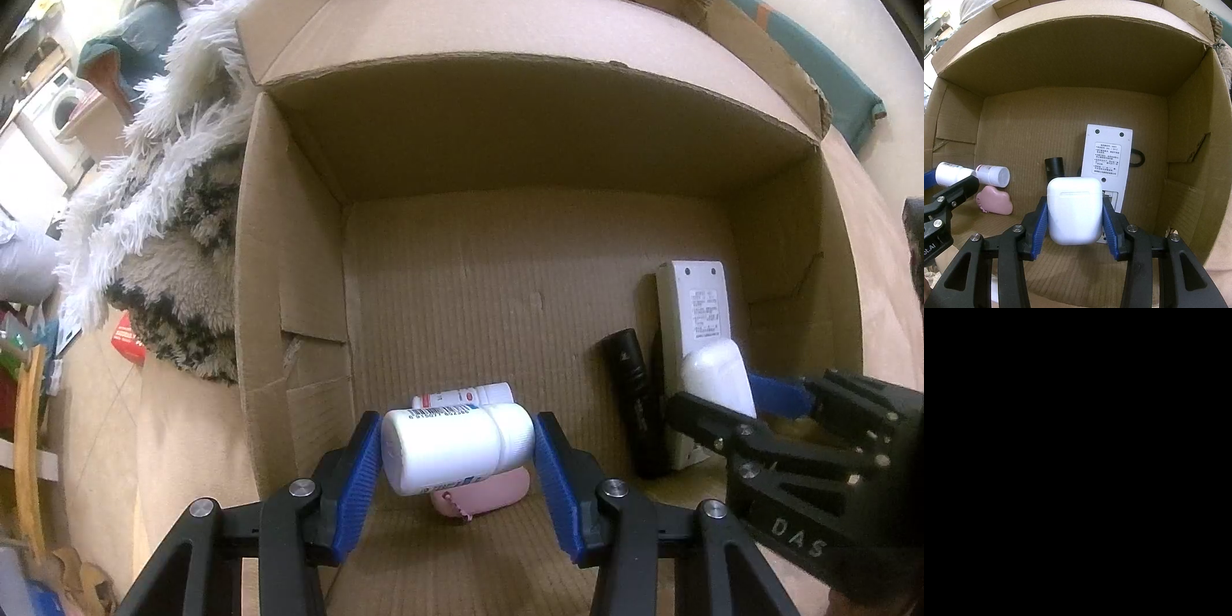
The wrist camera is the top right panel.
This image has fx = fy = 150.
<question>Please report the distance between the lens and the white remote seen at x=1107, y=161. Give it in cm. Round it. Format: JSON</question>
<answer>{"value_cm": 13}</answer>
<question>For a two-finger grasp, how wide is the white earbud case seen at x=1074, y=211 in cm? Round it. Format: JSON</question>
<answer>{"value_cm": 4}</answer>
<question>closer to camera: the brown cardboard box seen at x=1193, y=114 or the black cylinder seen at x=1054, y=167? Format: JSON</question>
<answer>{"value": "brown cardboard box"}</answer>
